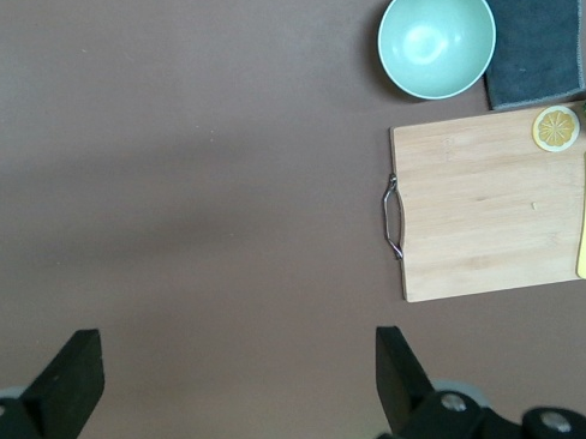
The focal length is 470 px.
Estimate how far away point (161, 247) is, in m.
0.609
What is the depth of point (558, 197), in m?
0.598
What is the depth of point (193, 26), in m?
0.561
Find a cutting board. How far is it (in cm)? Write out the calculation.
Location: (492, 203)
Opposite edges: (513, 111), (536, 285)
Span in the image = √((536 - 513)² + (285 - 111)²) = 176 px
Actual span ≈ 23.8 cm
Distance = focal length × actual span / span in the image = 470 × 23.8 / 176 = 63.6 cm
